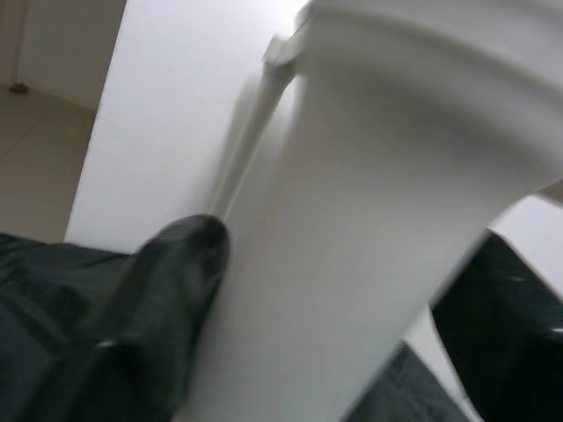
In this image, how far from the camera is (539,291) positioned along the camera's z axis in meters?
0.064

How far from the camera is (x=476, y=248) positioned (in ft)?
0.230

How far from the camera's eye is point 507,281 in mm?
65

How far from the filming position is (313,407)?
2.95 inches

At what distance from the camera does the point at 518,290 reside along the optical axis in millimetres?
64

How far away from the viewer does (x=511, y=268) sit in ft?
0.213

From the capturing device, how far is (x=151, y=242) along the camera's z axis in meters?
0.071

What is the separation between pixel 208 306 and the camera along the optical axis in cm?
7.3
